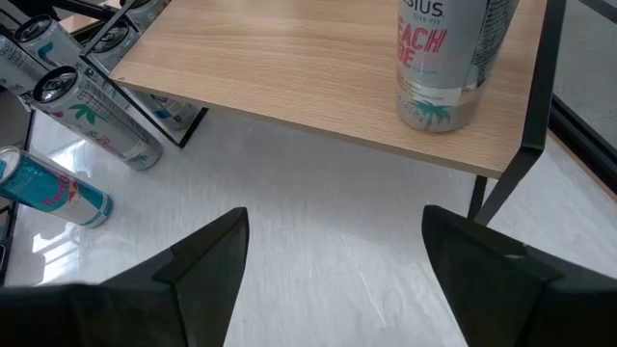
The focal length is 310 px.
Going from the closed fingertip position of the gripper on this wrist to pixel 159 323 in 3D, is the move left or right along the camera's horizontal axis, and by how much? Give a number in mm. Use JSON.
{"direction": "left", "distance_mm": 36}

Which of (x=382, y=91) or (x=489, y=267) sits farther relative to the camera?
(x=382, y=91)

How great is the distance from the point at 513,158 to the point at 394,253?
0.600 feet

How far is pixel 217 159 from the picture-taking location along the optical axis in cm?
44.9

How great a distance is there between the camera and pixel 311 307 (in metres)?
0.329

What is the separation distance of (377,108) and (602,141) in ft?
0.882

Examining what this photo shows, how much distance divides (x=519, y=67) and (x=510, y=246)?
0.715ft

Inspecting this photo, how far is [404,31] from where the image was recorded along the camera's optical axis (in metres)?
0.170

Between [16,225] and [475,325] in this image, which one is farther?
[16,225]

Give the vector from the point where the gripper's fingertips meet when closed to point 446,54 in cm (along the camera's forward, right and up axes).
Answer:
(5.5, 6.4, 8.2)

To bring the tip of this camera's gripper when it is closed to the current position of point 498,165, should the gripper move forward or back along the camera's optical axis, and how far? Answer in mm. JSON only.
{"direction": "forward", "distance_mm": 92}

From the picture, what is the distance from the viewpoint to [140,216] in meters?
0.431

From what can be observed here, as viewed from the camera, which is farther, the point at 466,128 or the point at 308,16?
the point at 308,16

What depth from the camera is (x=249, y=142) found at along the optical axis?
1.486 ft

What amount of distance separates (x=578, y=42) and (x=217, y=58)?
1.528ft

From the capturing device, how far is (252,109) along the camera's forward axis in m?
0.276

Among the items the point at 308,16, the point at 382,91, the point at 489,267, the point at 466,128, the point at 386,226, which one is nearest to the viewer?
the point at 489,267

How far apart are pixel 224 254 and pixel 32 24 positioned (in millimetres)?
548

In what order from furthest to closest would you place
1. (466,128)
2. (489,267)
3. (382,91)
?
(382,91), (466,128), (489,267)

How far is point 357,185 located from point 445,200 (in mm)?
102

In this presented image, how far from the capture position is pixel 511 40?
0.247m

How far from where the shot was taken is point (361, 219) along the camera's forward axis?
36.3 centimetres

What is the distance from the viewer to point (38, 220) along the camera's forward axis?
46.6 cm

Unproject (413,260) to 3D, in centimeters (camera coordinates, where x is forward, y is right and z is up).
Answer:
(32.9, 11.3, -9.2)

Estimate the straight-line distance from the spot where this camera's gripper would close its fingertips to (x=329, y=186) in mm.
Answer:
283

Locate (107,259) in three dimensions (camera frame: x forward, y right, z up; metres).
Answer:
(0.409, -0.262, -0.114)

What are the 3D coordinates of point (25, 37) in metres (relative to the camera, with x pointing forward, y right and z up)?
(0.418, -0.378, 0.184)
